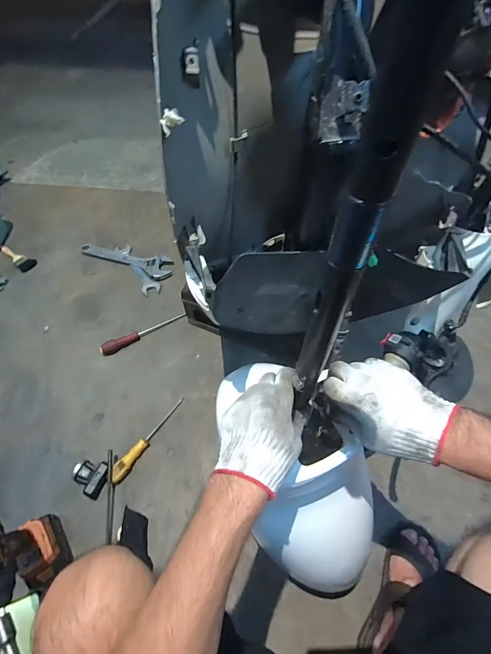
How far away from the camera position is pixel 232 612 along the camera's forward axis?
2.100 feet

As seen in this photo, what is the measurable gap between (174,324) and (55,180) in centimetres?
116.7

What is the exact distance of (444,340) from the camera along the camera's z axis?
1.870ft

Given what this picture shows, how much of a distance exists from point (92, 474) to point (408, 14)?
0.952m

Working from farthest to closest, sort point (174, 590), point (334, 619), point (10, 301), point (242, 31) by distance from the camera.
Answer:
point (10, 301), point (334, 619), point (242, 31), point (174, 590)

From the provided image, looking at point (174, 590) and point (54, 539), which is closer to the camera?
point (174, 590)

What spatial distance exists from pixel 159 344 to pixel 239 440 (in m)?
0.683

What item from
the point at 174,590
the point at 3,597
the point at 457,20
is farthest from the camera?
the point at 3,597

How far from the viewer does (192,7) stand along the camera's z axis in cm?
32.5

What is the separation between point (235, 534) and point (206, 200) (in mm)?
384

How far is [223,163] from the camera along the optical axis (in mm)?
416

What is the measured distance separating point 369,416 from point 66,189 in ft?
5.774

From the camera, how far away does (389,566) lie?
0.658 m

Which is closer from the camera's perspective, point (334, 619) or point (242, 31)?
point (242, 31)

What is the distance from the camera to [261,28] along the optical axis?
367 millimetres

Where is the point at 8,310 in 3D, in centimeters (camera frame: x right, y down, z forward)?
(-83.5, -5.8, 112.2)

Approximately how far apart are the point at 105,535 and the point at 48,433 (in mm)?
304

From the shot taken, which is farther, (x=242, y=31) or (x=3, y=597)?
(x=3, y=597)

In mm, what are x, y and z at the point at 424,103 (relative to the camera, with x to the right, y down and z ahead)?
(209, -262, 379)

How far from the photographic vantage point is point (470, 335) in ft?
3.275

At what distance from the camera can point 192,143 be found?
1.229ft

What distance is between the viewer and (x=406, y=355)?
565mm

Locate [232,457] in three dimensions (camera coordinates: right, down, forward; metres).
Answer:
(-0.014, 0.132, 0.331)
